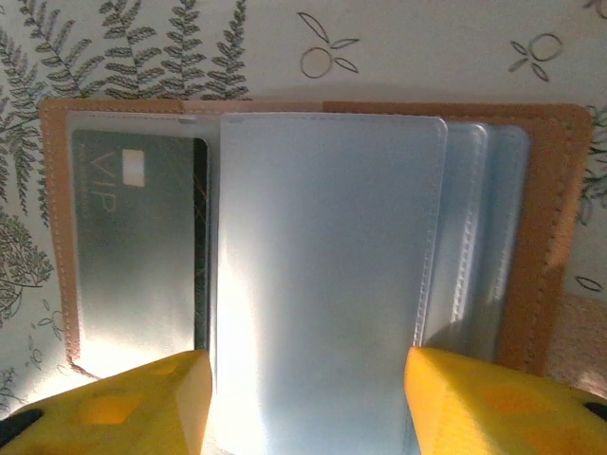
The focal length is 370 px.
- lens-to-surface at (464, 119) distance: 85 millimetres
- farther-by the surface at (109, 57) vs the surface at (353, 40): 29 millimetres
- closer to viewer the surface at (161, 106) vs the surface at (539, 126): the surface at (539, 126)
